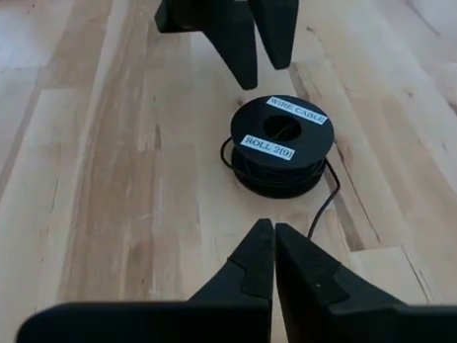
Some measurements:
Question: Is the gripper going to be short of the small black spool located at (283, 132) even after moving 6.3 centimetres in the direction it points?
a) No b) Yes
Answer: b) Yes

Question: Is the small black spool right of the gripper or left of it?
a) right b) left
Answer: a) right

